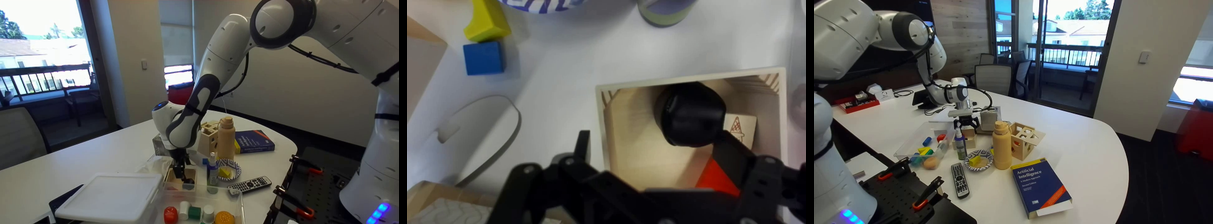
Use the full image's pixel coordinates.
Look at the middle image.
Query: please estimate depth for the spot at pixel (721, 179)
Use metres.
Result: Approximately 0.198 metres.
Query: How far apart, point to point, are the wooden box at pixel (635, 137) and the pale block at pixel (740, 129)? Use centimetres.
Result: About 9.2 centimetres apart.
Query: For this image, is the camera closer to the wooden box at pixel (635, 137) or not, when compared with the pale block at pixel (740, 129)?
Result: No
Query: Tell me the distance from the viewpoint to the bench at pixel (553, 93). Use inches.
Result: 9.2 inches.
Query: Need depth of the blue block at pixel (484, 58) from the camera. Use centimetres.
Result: Close to 21.7 centimetres.
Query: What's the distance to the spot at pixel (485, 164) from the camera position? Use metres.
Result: It's 0.250 metres away.
